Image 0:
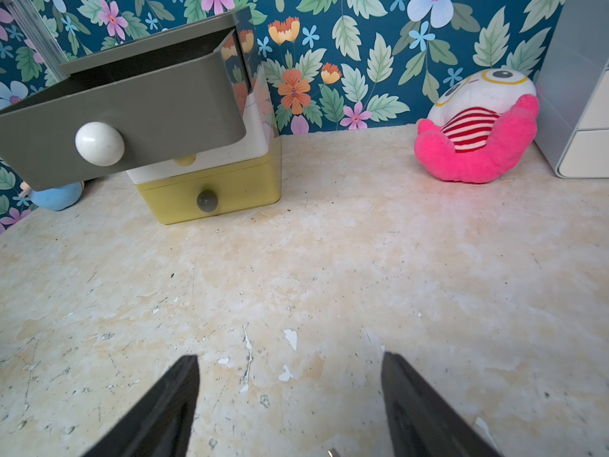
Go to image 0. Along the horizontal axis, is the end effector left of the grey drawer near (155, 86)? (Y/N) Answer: N.
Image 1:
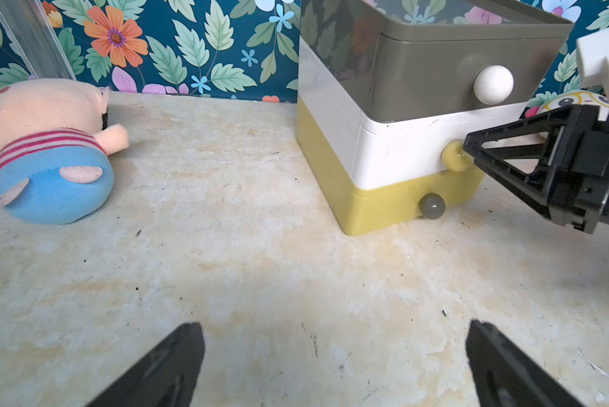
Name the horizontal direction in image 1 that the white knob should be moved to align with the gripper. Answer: Left.
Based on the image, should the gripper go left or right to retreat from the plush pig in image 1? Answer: Right.
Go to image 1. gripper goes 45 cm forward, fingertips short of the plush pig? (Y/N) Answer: N.
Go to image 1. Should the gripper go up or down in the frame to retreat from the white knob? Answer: Down.
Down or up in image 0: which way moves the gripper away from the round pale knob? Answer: Down.
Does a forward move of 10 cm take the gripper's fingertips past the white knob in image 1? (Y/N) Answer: N.
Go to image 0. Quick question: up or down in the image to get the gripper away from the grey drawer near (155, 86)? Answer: Down.
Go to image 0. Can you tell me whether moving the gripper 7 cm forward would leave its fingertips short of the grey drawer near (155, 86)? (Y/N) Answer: Y.
